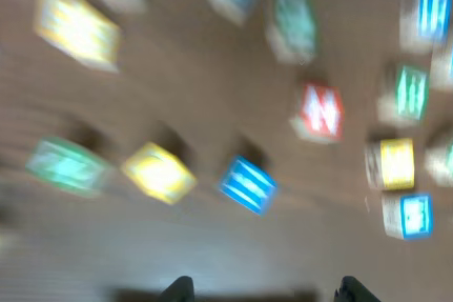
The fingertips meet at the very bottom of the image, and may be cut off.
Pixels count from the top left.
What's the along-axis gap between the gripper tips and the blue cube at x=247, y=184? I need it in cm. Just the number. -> 17.2
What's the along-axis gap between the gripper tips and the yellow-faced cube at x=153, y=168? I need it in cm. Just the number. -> 16.4
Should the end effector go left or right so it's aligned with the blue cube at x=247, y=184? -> left
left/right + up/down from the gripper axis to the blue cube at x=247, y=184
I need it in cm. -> left 1.2 and down 5.5
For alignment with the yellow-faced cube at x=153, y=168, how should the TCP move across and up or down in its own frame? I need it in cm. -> left 8.3 and down 3.8
